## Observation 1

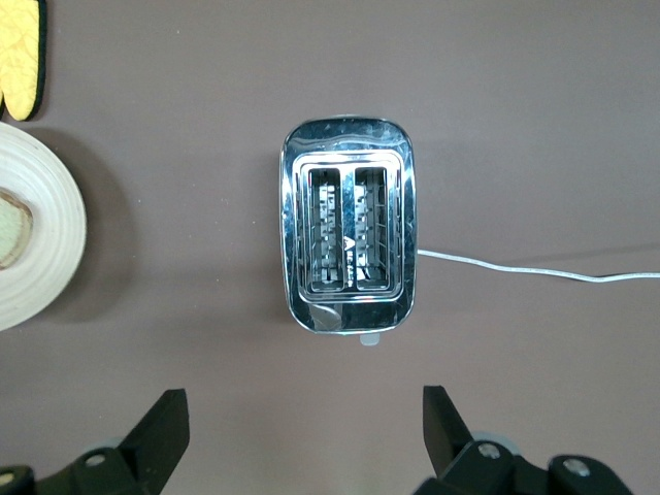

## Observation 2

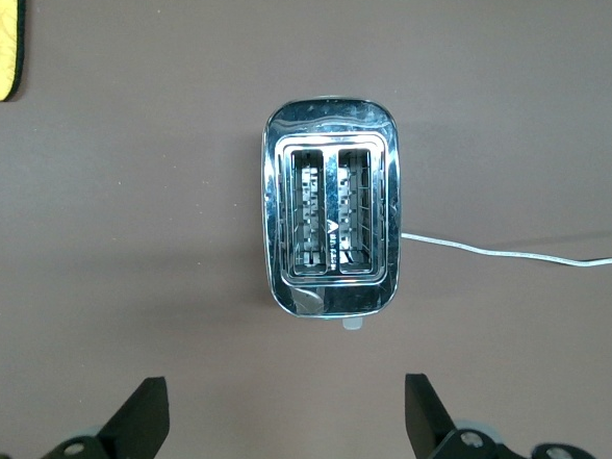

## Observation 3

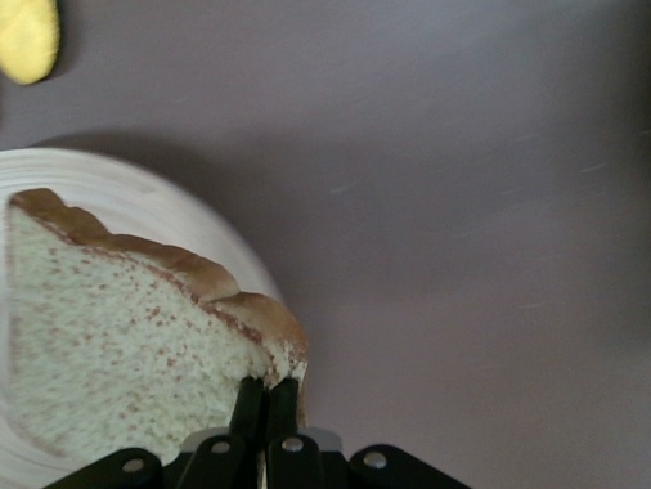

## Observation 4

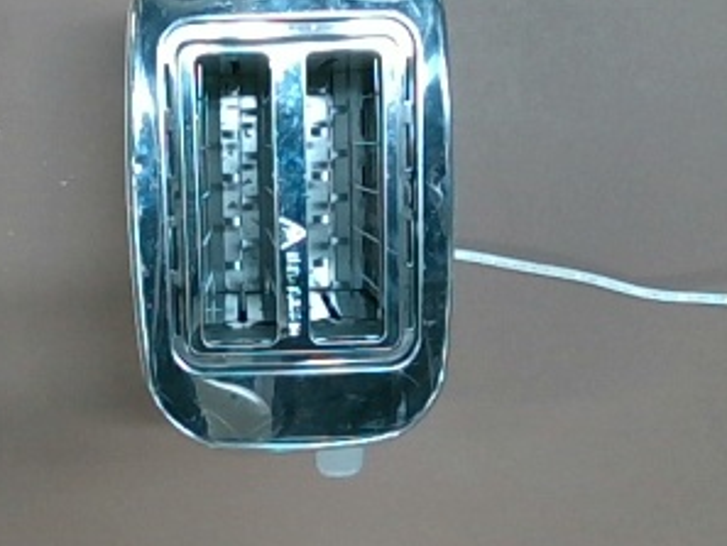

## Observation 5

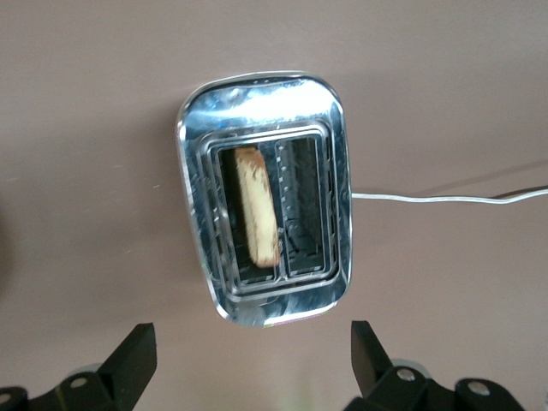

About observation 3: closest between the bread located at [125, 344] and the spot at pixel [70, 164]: bread located at [125, 344]
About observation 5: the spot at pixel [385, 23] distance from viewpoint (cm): 44
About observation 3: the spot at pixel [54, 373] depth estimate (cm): 19
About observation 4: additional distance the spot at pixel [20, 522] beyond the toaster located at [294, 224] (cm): 16
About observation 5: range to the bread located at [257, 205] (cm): 29
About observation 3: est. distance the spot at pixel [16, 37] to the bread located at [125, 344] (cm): 22
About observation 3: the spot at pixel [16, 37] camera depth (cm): 28
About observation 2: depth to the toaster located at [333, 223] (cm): 46
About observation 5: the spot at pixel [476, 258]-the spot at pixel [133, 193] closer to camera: spot at pixel [133, 193]
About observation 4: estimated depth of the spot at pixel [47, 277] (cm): 60
